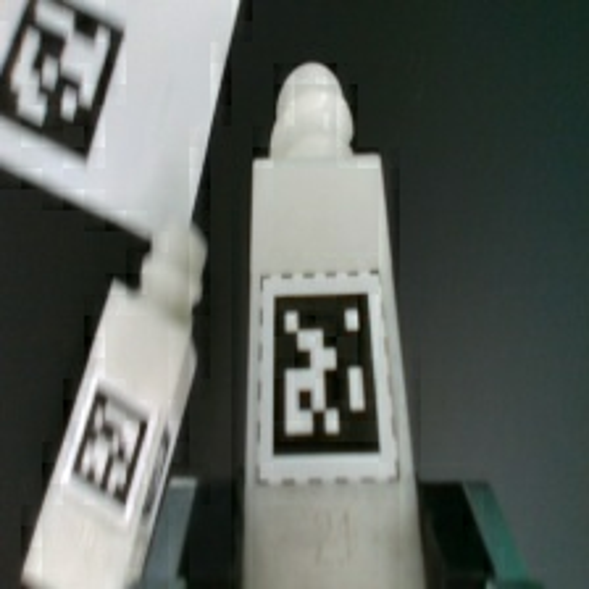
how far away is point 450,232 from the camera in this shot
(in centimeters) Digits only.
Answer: 21.5
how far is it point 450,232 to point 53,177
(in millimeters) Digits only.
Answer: 192
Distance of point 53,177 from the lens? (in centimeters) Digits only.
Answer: 18.9
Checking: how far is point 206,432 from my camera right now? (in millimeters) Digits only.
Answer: 179
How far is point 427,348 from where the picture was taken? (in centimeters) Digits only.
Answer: 20.1
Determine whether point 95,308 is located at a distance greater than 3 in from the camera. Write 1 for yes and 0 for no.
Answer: 1
